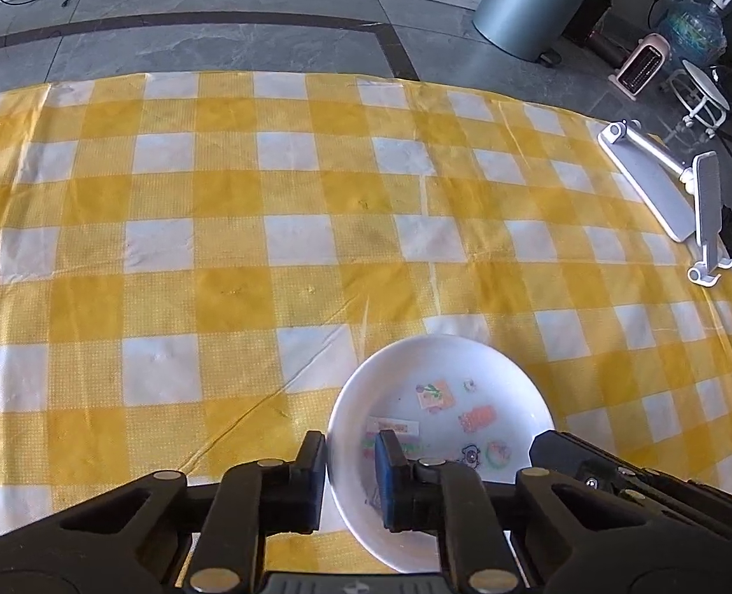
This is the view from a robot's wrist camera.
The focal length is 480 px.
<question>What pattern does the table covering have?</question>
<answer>It has a checkered pattern of yellow and white squares.</answer>
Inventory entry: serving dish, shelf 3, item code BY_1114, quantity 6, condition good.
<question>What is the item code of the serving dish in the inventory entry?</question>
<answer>BY_1114</answer>
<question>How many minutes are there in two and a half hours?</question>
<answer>150 minutes</answer>
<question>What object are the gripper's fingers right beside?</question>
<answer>A white round dish</answer>
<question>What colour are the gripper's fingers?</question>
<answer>Black</answer>
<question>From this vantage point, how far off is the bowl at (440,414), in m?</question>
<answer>0.182 m.</answer>
